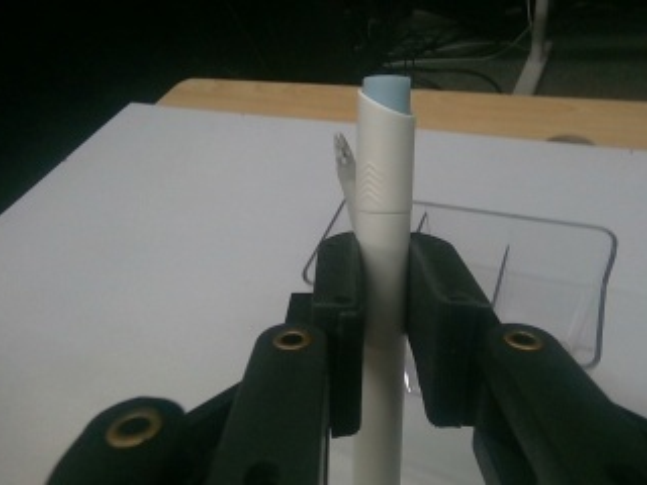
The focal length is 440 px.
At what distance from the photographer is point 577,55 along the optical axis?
63.88 inches

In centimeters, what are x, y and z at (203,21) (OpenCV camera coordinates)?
(-36.9, -68.0, 135.3)

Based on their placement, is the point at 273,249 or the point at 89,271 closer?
the point at 273,249

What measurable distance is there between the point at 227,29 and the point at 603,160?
136.3cm

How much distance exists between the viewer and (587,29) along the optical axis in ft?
5.65

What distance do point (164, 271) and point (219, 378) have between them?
12.4cm

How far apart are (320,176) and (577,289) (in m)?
0.24

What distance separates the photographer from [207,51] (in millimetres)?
1386

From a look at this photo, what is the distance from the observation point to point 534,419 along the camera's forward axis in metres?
0.05

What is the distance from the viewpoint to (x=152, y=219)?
43.4 cm

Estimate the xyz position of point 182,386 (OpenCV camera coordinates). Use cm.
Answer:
(-9.5, 9.8, 30.0)

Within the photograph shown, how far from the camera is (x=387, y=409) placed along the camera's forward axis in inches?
3.59

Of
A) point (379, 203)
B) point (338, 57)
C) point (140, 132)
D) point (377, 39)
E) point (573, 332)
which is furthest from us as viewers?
point (377, 39)

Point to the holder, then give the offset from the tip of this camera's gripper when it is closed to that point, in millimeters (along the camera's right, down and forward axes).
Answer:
[555, 265], offset (144, 9, 179)

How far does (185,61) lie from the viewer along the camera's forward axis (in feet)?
4.35

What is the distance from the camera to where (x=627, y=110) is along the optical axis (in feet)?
1.30

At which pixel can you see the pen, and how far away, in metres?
(383, 203), 0.079 metres

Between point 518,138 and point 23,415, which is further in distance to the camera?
point 518,138
